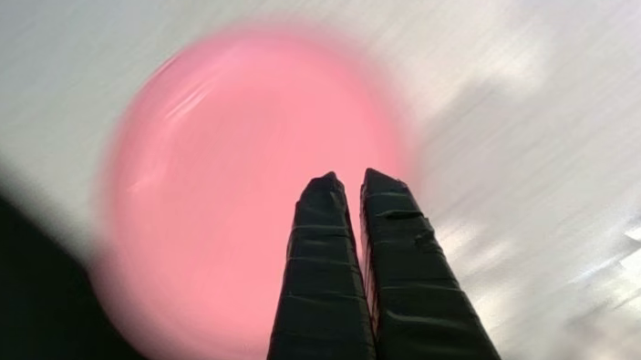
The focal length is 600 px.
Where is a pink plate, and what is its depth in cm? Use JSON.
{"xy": [262, 111], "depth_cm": 34.7}
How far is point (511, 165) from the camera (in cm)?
29.7
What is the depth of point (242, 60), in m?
0.355
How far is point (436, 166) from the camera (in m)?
0.310
